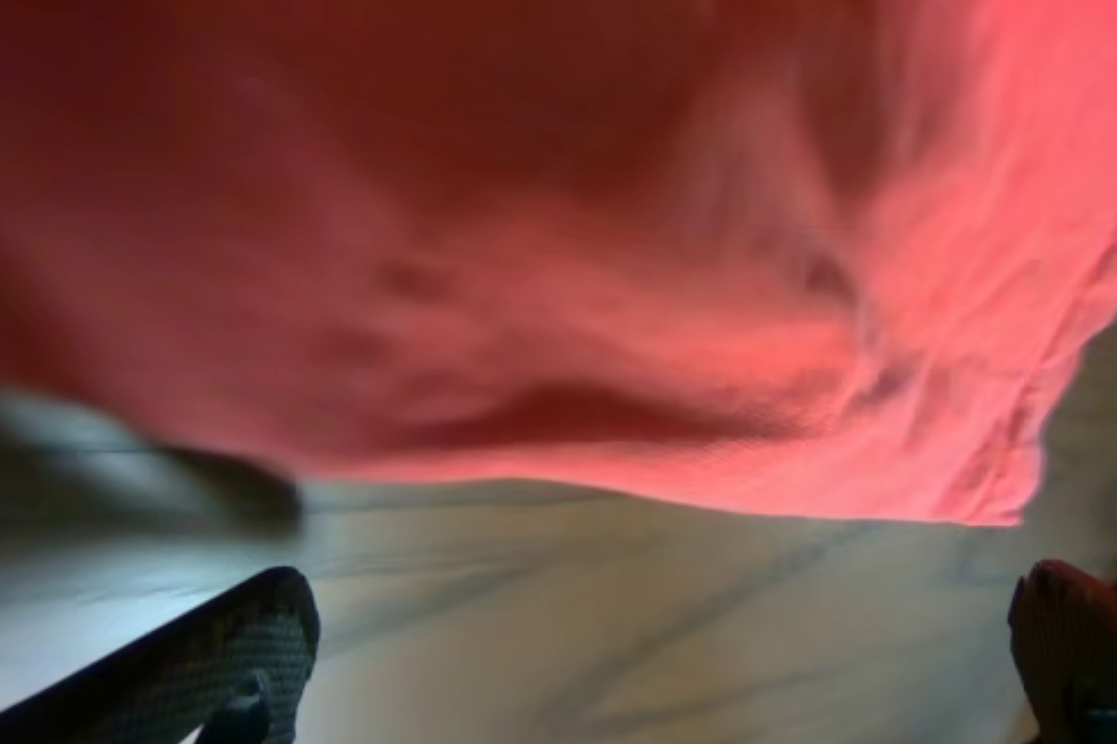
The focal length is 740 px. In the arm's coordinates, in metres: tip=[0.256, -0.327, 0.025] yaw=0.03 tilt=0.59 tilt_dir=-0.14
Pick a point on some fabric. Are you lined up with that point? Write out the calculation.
Fabric: pixel (651, 215)
Where the gripper would land: (540, 456)
Gap right in the picture: about 0.020 m
Gap up in the picture: about 0.037 m
Picture right, in the arm's axes = (cos(yaw), sin(yaw)) = (cos(0.03), sin(0.03)) = (1.000, 0.030)
Picture up, in the arm's axes = (-sin(yaw), cos(yaw)) = (-0.030, 1.000)
Move = gap right * picture right + gap up * picture up = 0.020 * (1.000, 0.030) + 0.037 * (-0.030, 1.000) = (0.019, 0.038) m
Goal = tip + move = (0.256, -0.327) + (0.019, 0.038) = (0.275, -0.289) m
Length of the move = sqrt(0.019^2 + 0.038^2) = 0.042 m
Lined up (within 0.02 m)? 0.042 >= 0.02, so no
